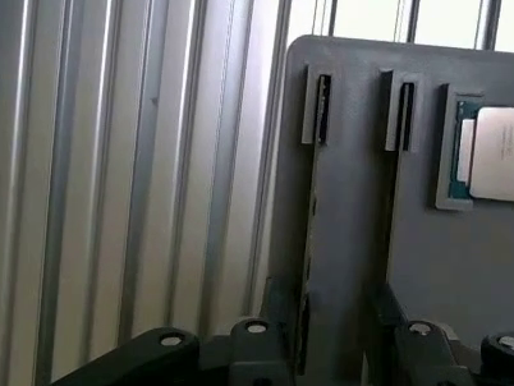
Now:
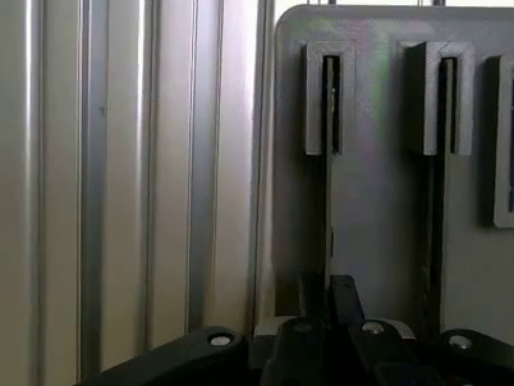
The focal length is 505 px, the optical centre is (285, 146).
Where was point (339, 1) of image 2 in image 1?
[335, 34]
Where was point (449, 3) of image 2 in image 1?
[416, 41]
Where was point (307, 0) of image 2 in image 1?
[312, 31]
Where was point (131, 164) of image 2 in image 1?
[173, 142]
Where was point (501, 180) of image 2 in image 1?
[443, 174]
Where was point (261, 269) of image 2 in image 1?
[263, 228]
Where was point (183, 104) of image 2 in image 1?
[215, 101]
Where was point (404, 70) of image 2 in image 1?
[379, 88]
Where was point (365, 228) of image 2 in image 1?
[342, 202]
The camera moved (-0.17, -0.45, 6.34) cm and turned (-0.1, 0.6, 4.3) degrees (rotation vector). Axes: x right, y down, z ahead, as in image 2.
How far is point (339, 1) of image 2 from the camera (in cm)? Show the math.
In image 1: (335, 34)
Lens distortion: small
Corrected for the turn = (335, 34) rotated by (0.1, -0.6, -4.3) degrees = (321, 30)
Parallax in y = 30 − 1 = 29 px
Pixels from centre = 30 − 146 = -116 px
Depth = (focal length × move down − pixels from centre × move ahead) / parallax = (505 × (-0.45) − (-116) × 6.34) / 29 = (-227.25 − (-735.44)) / 29 = 508.19 / 29 = 17.5 cm
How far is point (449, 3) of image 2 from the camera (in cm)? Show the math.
In image 1: (416, 41)
Lens distortion: small
Corrected for the turn = (416, 41) rotated by (0.1, -0.6, -4.3) degrees = (402, 31)
Parallax in x = 402 − 449 = -47 px
Pixels from centre = 402 − 285 = 117 px
Depth = (focal length × move right − pixels from centre × move ahead) / parallax = (505 × (-0.17) − 117 × 6.34) / (-47) = (-85.85 − 741.78) / (-47) = -827.63 / (-47) = 17.6 cm
